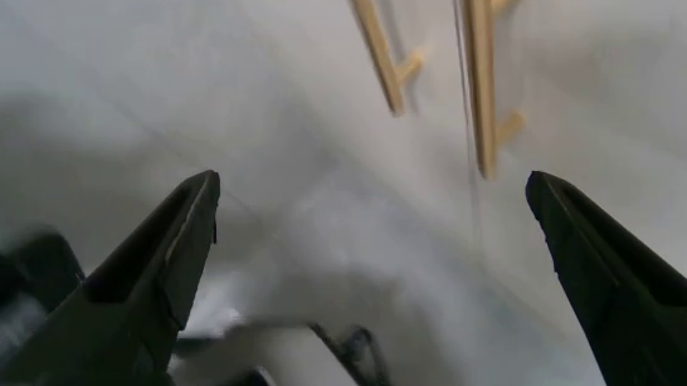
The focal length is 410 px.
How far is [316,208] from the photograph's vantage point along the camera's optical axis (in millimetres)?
955

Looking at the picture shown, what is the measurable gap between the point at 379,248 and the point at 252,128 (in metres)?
0.355

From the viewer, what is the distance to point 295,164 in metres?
0.868

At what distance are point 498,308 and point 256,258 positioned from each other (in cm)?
54.5

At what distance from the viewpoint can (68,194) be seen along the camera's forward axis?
2.031 ft

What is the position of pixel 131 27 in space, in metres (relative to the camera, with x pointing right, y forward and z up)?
(-0.277, 0.529, 0.217)

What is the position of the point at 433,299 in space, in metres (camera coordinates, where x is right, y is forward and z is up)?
(0.172, 0.780, -0.205)

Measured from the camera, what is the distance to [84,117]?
55.9 centimetres

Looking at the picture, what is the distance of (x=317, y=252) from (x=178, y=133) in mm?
401

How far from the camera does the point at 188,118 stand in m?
0.656

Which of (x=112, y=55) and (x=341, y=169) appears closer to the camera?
(x=112, y=55)

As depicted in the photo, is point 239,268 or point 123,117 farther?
point 239,268

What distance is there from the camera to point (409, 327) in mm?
778

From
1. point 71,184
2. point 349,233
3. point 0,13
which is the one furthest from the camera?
point 349,233

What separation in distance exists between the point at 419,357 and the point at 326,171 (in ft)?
1.441

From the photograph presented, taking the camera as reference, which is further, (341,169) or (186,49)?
(341,169)

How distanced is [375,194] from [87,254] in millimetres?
566

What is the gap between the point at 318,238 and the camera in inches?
36.45

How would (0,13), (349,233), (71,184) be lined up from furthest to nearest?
(349,233) → (71,184) → (0,13)

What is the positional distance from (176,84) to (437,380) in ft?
2.164

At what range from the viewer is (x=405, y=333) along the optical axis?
0.775 meters

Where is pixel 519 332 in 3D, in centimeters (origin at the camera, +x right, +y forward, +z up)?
(30.5, 70.6, -24.3)

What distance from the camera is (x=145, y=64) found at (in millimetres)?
566
